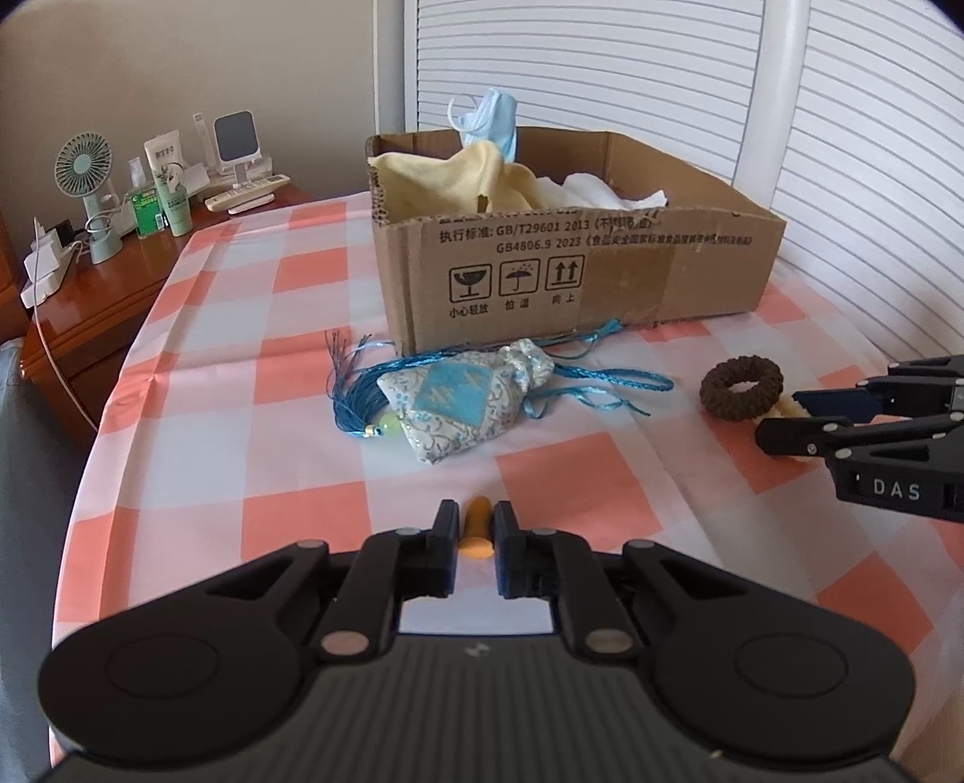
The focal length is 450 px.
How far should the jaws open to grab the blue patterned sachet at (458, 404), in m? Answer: 0.042 m, roughly.
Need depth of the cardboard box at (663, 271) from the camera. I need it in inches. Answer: The cardboard box at (663, 271) sits about 9.0 in away.
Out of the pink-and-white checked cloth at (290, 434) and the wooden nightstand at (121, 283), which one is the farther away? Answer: The more distant is the wooden nightstand.
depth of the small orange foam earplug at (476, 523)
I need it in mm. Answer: 137 mm.
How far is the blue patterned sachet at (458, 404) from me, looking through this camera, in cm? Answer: Looks like 18.9 cm.
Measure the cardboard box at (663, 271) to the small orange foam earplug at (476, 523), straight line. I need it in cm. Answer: I'd say 17.9 cm.
